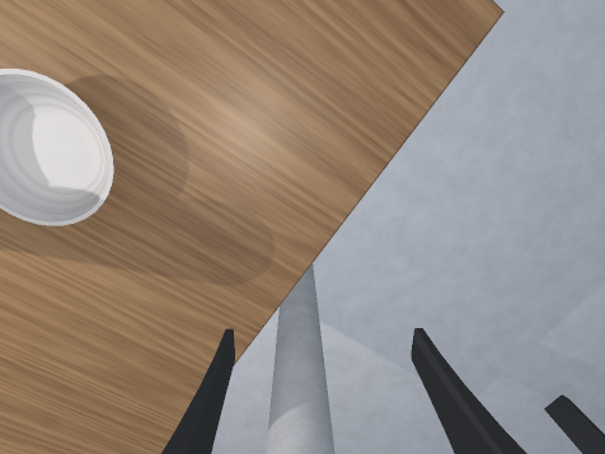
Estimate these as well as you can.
Looking through the camera, the bowl at pixel column 40, row 149 is about 20.6 centimeters away.
Looking through the camera, the point at column 411, row 370 is about 112.7 centimeters away.
Looking through the camera, the point at column 441, row 99 is about 80.5 centimeters away.
Looking through the camera, the point at column 381, row 406 is about 118.5 centimeters away.
Looking through the camera, the point at column 399, row 83 is about 20.0 centimeters away.
Looking through the camera, the point at column 360, row 357 is about 110.1 centimeters away.
A straight line from the bowl at pixel column 40, row 149 to the point at column 411, row 370 would be 124.9 centimeters long.
The distance of the point at column 381, row 406 from the point at column 441, row 99 is about 113.1 centimeters.
